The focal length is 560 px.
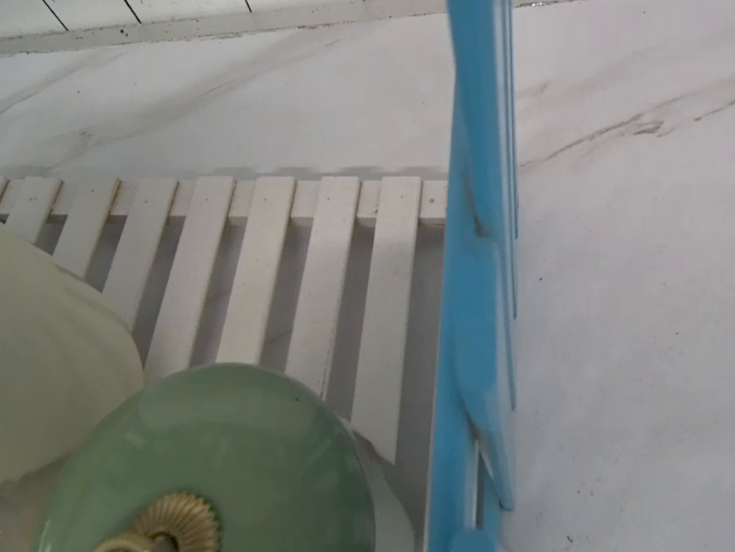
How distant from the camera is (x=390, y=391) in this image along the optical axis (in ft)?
0.747

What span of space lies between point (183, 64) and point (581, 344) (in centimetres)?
28.2

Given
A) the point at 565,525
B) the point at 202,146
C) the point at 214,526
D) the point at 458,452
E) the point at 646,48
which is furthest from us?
the point at 202,146

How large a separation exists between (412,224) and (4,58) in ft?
1.006

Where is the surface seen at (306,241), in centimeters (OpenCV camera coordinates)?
(-2.6, -1.5, 27.5)

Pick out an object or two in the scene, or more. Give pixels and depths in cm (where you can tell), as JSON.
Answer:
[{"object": "shelf", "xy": [471, 135]}, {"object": "green canister", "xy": [249, 480], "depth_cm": 12.6}]

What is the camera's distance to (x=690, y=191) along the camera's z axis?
24.4cm

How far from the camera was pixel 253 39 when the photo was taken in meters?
0.359

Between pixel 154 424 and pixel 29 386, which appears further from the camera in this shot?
pixel 29 386

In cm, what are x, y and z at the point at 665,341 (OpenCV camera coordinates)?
(12.8, 2.6, 21.9)

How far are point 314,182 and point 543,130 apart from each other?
0.394 ft

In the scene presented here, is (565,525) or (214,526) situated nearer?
(214,526)

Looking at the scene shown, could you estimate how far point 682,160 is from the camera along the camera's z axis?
252 mm

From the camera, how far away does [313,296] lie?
9.97 inches

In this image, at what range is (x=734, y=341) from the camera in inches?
8.31

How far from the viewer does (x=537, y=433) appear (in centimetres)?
21.7

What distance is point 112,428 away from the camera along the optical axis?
14.1 centimetres

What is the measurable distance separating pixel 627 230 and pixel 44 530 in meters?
0.232
